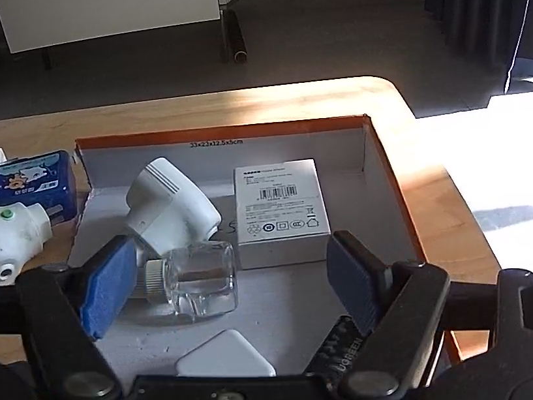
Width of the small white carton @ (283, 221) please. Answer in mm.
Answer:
56
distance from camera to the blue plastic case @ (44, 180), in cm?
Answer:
35.7
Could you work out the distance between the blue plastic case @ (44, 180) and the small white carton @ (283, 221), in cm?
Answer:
18.7
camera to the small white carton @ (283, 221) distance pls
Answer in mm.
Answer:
296
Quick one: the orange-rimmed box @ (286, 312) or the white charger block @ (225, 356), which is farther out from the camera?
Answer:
orange-rimmed box
